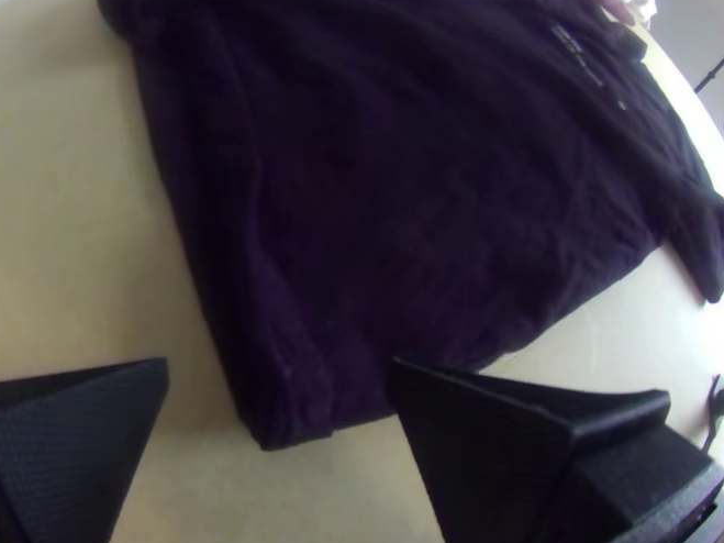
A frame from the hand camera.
Along the viewing direction, how far away is point (x=4, y=223)? Tell me briefly.
About 14.4 cm.

Please compare point (x=476, y=256) and point (x=471, y=429) and say which is nearer to the camera. Answer in a sentence.
That would be point (x=471, y=429).

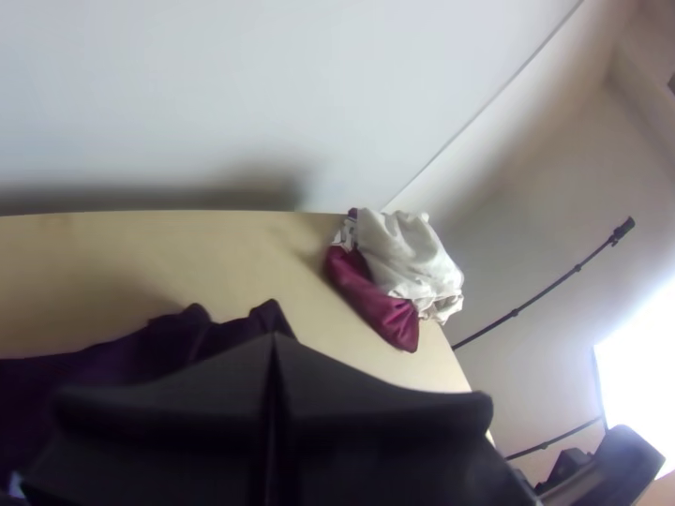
Along the viewing direction, how far away is point (x=547, y=263)? Tell me briefly.
About 143.9 cm.

Please compare point (x=131, y=242) and point (x=197, y=167) and say which is nearer to the camera. Answer in a sentence.
That would be point (x=131, y=242).

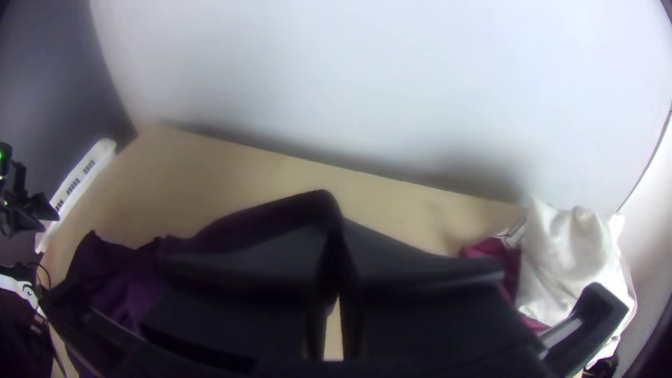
Along the viewing direction, how far away is point (x=132, y=210)? Tell me briefly.
About 37.8 cm.

Please compare point (x=312, y=30) and point (x=178, y=148) and say which is nearer to the camera. Answer in a sentence.
That would be point (x=312, y=30).

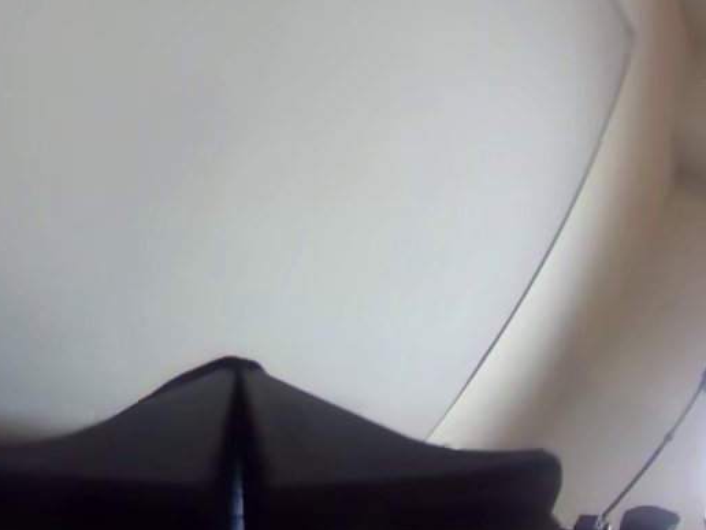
Along the viewing direction, how far away is point (x=434, y=421)? Tell me briefly.
About 127.5 cm.

